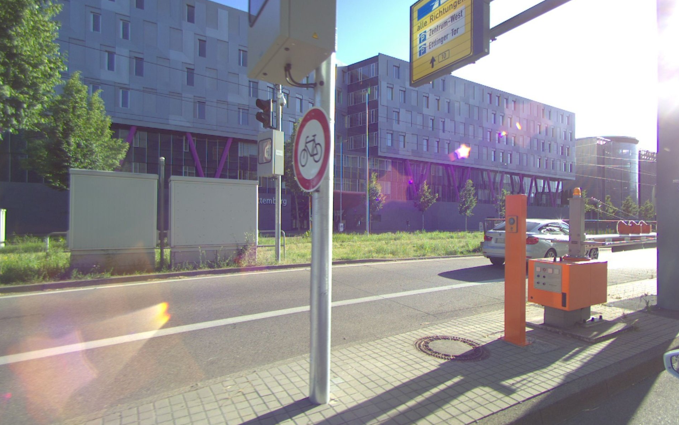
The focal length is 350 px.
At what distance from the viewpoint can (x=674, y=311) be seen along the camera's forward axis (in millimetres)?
5208

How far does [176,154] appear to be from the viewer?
4347 centimetres

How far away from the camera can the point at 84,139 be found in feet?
54.2

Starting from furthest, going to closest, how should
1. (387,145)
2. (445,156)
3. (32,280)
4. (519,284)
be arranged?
(445,156) > (387,145) > (32,280) > (519,284)

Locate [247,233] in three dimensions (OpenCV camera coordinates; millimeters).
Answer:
(-2474, 533, 9455)

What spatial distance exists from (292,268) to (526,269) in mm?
5714

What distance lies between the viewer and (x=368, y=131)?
8.33 feet

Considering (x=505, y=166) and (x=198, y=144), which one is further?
(x=505, y=166)

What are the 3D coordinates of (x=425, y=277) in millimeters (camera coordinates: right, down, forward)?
(2027, 1482, 8260)

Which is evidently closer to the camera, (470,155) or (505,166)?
(470,155)

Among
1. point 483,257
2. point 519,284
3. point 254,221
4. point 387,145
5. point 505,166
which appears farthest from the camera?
point 505,166

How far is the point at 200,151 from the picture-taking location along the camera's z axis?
44.6 meters

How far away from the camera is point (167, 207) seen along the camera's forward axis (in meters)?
8.69

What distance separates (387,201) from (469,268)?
1923 inches

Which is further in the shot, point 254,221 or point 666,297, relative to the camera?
point 254,221

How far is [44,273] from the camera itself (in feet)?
23.5

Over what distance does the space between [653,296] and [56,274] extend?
36.3ft

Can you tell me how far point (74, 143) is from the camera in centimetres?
1589

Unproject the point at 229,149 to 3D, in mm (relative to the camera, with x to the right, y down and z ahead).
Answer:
(-14452, -8012, 46429)

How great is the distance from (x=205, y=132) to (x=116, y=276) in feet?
134

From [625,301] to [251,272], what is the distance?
734 centimetres

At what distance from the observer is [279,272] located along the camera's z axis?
839cm

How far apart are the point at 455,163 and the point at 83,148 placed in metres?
62.6
